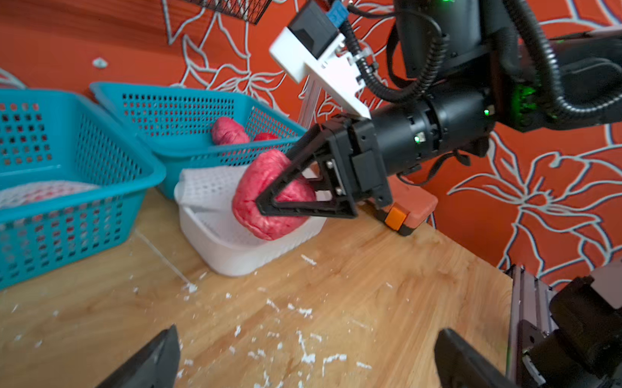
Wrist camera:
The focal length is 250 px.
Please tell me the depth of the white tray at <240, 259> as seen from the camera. 30.9 centimeters
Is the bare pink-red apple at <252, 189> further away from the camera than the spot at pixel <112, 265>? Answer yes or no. No
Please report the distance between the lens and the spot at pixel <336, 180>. 19.7 centimeters
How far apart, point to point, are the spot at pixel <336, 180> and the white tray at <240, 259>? 17.6 centimeters
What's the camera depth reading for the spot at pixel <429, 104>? 20.0 centimeters
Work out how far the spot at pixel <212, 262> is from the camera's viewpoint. 32.3 centimeters
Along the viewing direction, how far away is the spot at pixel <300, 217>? 24.1 centimeters
